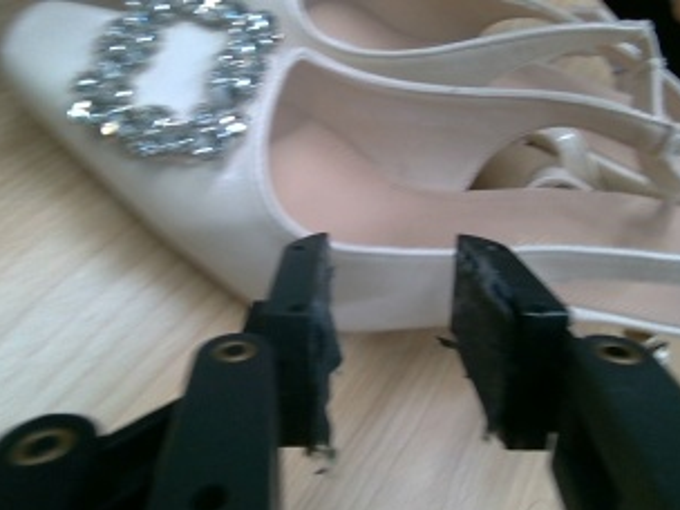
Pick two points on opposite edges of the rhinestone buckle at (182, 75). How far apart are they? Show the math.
Actual span ≈ 3.9 cm
Edge pixels: (97, 44), (246, 100)
Span in pixels = sqrt((246 - 97)^2 + (100 - 44)^2) = 159 px
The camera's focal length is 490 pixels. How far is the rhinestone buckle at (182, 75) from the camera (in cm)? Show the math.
Distance = focal length * actual span / span in pixels = 490 * 3.9 / 159 = 12.0 cm
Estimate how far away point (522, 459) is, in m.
0.177
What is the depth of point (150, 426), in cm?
6.9
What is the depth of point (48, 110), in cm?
12.7
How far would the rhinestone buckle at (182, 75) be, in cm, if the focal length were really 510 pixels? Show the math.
Distance = focal length * actual span / span in pixels = 510 * 3.9 / 159 = 12.5 cm
